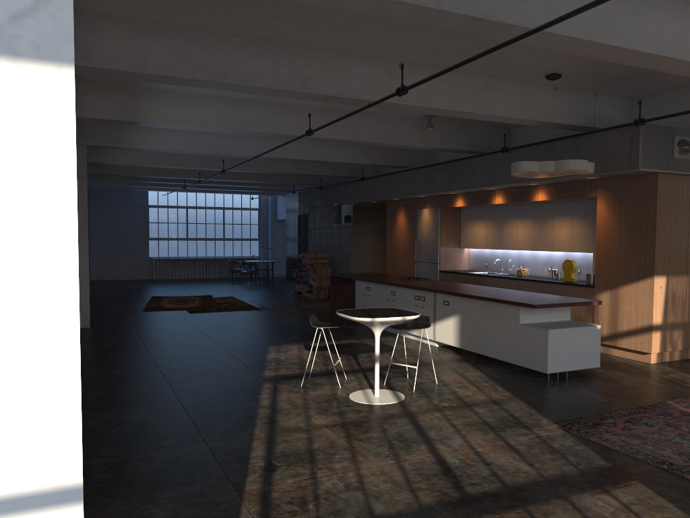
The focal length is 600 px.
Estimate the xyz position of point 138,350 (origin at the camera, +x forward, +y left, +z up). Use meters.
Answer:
(9.25, 3.60, -1.21)

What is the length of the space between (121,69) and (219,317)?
25.0ft

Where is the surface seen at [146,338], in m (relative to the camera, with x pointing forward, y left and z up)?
(10.28, 3.86, -1.15)

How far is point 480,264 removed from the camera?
13330 mm

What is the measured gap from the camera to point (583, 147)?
8911 mm

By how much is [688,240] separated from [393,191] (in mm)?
7021

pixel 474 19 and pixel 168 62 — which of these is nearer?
pixel 474 19

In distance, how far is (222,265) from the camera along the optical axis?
25.3 m

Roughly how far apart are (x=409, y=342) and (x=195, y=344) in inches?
140

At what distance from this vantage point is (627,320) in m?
8.83

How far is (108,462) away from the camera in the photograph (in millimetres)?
4687

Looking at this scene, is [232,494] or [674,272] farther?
[674,272]

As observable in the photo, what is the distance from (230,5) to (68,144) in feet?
17.9

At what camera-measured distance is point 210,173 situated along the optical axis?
58.5 feet

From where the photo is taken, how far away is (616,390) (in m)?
7.04

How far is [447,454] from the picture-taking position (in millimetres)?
4904

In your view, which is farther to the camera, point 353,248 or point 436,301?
point 353,248

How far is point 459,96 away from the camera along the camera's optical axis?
7948mm

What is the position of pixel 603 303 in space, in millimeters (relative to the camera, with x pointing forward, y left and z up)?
(9231, -3605, -491)

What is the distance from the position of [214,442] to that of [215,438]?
3.6 inches

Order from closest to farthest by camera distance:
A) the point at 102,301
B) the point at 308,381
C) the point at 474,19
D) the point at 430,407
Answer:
the point at 474,19 → the point at 430,407 → the point at 308,381 → the point at 102,301

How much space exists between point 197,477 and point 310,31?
4.58 m

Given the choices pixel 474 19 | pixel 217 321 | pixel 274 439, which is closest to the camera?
pixel 474 19
